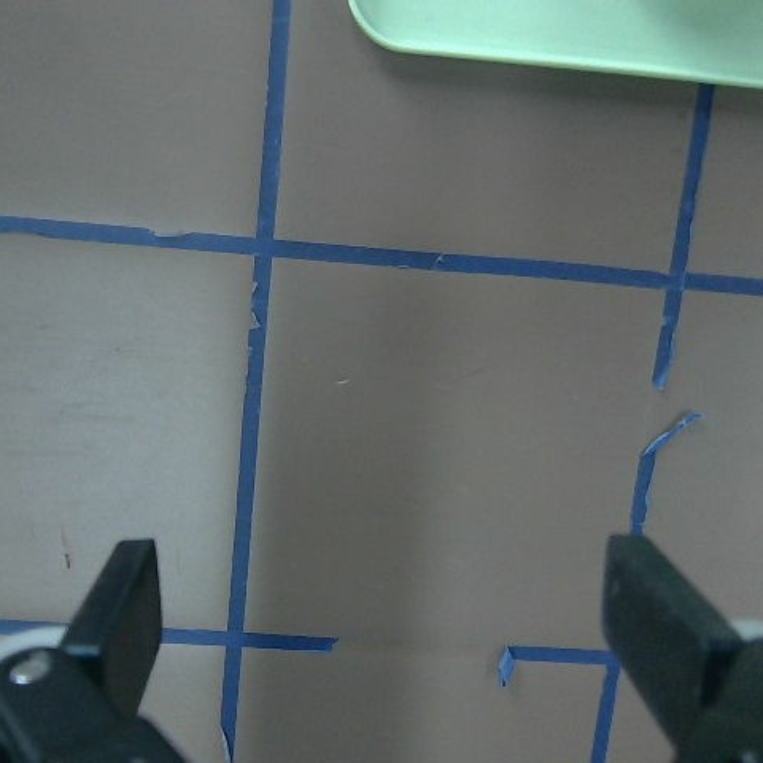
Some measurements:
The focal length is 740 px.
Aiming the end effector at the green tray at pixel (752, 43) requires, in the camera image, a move up.
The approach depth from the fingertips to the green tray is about 296 mm.
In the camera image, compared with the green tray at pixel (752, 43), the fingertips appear lower.
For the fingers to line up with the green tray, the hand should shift 218 mm to the right.
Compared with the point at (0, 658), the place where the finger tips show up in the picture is higher.
